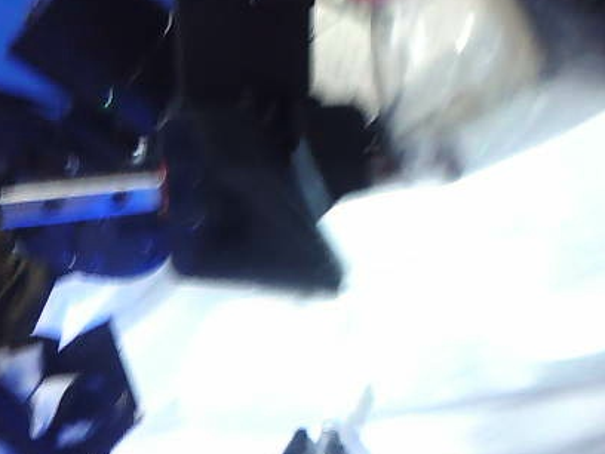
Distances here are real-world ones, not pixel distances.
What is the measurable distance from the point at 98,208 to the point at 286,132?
0.069m

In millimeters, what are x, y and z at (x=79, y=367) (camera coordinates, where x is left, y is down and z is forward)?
(326, 205, 1064)

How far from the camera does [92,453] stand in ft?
3.701

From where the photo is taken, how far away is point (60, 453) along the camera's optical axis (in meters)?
1.103

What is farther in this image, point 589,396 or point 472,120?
point 472,120

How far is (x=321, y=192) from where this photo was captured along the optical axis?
0.220 meters

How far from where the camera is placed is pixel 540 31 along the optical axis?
41.8cm

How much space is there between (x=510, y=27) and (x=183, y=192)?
272 millimetres

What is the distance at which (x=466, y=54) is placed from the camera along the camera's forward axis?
0.420 meters

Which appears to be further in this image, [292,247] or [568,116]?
[568,116]

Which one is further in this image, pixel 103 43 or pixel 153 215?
pixel 103 43

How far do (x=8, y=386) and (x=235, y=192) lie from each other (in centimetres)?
95.3

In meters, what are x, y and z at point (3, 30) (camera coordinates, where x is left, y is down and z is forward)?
(0.249, -0.166, 0.590)

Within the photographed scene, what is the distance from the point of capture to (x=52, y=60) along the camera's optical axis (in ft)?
0.963

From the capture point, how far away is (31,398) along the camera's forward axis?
106.3cm

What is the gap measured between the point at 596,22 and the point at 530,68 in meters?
0.057

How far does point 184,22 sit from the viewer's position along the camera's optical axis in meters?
0.225

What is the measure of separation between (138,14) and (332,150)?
4.73 inches

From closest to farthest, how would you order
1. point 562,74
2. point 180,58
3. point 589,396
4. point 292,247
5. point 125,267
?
point 292,247 < point 180,58 < point 589,396 < point 125,267 < point 562,74

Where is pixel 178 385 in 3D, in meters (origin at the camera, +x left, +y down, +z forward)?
(0.078, 0.101, 0.456)

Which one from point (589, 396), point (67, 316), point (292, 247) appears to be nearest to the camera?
point (292, 247)

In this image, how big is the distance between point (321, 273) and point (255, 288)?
36 millimetres

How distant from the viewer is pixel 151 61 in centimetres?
30.3
